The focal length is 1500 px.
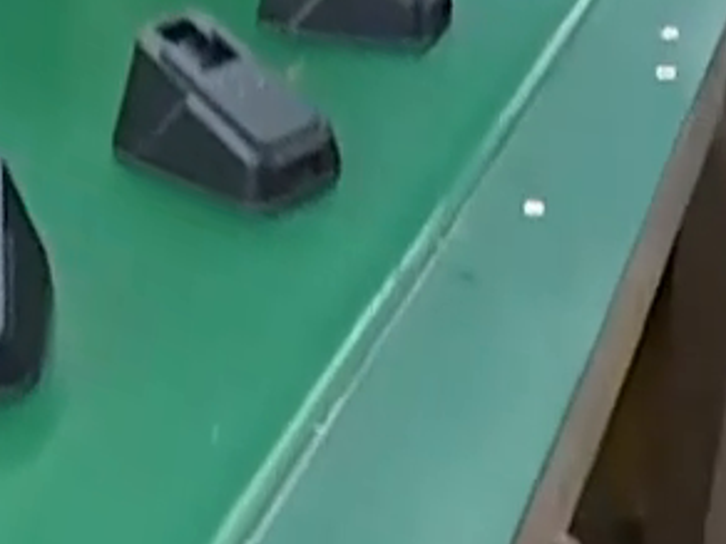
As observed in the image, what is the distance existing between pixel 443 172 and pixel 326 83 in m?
0.06

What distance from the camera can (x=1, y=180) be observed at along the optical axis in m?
0.39

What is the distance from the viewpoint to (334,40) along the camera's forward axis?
571 mm

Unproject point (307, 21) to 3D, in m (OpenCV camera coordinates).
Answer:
(-0.022, -0.097, 0.574)

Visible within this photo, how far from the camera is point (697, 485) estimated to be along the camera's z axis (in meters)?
1.18

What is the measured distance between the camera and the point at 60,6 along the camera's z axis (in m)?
1.04

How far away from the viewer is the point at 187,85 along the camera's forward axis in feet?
1.50

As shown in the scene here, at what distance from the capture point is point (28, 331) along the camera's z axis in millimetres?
375

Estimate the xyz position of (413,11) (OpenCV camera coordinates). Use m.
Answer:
(0.019, -0.097, 0.551)

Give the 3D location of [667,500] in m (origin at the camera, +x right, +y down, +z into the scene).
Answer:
(0.240, 0.180, 1.181)

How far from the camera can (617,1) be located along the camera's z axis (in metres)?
0.74

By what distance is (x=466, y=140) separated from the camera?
582mm

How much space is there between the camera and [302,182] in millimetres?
461

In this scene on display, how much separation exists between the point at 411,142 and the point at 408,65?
0.04 meters

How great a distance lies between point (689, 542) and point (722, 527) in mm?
132
